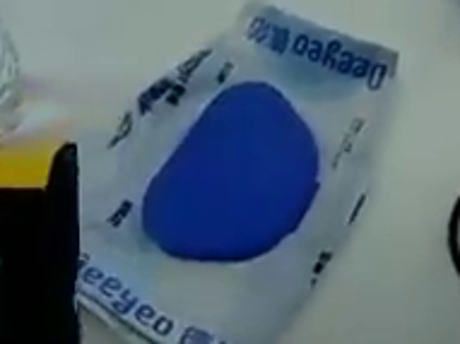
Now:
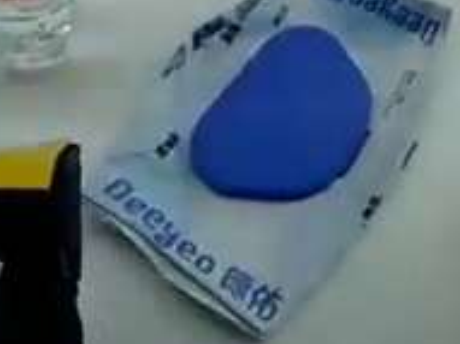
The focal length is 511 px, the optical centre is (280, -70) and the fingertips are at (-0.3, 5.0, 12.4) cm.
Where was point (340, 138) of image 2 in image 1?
[289, 193]
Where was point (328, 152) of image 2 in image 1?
[278, 209]
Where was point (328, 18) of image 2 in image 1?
[272, 70]
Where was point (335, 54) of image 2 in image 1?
[280, 108]
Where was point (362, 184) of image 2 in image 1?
[312, 238]
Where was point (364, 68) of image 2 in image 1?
[310, 120]
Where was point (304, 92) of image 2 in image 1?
[251, 150]
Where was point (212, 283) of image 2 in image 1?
out of view
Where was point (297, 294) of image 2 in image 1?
out of view
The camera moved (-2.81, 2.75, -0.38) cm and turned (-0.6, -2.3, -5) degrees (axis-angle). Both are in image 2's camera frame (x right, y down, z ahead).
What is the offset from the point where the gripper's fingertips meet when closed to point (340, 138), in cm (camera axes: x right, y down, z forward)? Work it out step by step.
Same point in image 1: (289, 193)
Lens distortion: too large to triangulate
Depth ≈ 23.7 cm
Right of the camera ≈ 3.0 cm
Down from the camera ≈ 10.3 cm
Offset = (right, down, depth) - fingertips = (3.0, 10.3, 23.7) - (-0.3, 5.0, 12.4) = (3.3, 5.3, 11.3) cm
Is that point where the fingertips would close? no
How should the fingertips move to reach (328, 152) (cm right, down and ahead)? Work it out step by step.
Same point in image 1: (278, 209)
Lens distortion: too large to triangulate
Depth ≈ 23.0 cm
Right of the camera ≈ 2.3 cm
Down from the camera ≈ 10.8 cm
Offset = (right, down, depth) - fingertips = (2.3, 10.8, 23.0) - (-0.3, 5.0, 12.4) = (2.6, 5.8, 10.6) cm
Is that point where the fingertips would close? no
